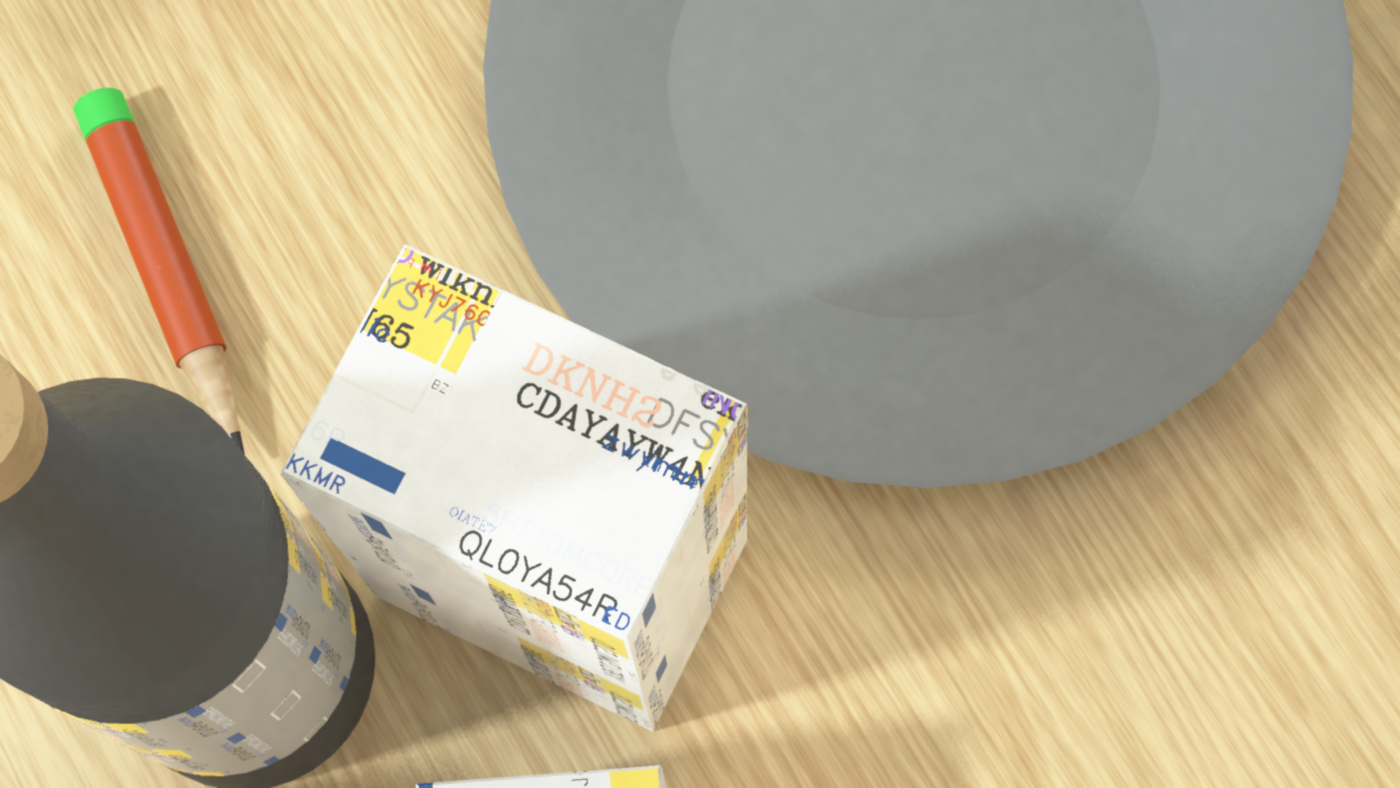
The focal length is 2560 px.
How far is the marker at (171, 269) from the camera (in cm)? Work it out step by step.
Physical size ≈ 1.6 cm
Opposite edges: (142, 282), (191, 262)
Size in pixels = √((191 - 142)² + (282 - 262)²) = 53 px
Distance from the camera = focal length × physical size / size in pixels = 2560 × 1.6 / 53 = 77.3 cm
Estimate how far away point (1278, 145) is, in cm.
78.4
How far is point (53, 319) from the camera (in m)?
0.793
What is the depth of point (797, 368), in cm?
77.3
